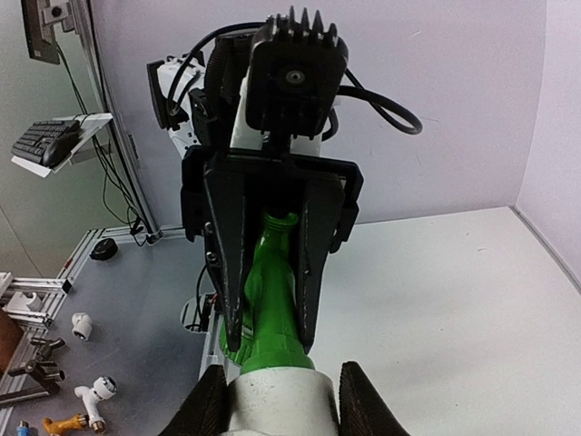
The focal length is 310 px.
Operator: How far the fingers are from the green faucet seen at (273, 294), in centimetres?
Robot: around 3.8 cm
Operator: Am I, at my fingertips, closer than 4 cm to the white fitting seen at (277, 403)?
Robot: yes
